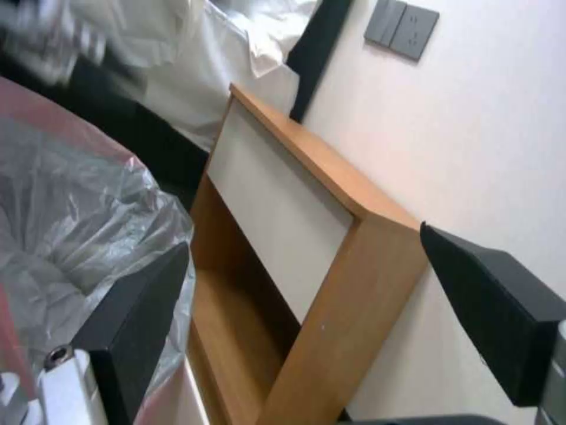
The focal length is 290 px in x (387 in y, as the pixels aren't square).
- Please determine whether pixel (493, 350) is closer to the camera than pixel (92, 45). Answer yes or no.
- yes
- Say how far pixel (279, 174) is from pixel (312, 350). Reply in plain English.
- As the crow flies, pixel (279, 174) to pixel (312, 350) is 0.244 meters.
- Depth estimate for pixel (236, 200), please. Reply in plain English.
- Measured from the camera, pixel (236, 200) is 0.629 meters away.
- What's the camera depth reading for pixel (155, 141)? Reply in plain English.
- Looking through the camera, pixel (155, 141) is about 0.645 meters away.
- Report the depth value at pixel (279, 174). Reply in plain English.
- Pixel (279, 174) is at a depth of 0.540 meters.
